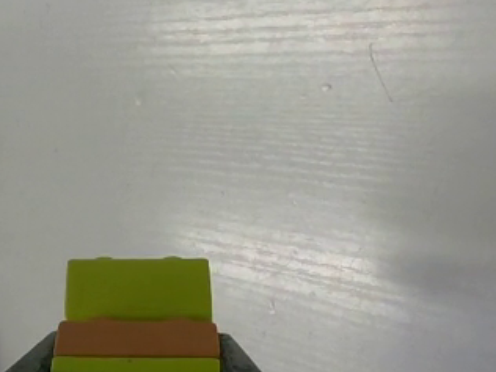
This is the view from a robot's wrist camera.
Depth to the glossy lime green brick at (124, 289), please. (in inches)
I'd say 5.3 in.

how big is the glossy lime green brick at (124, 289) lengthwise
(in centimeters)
It comes to about 3.1 cm.

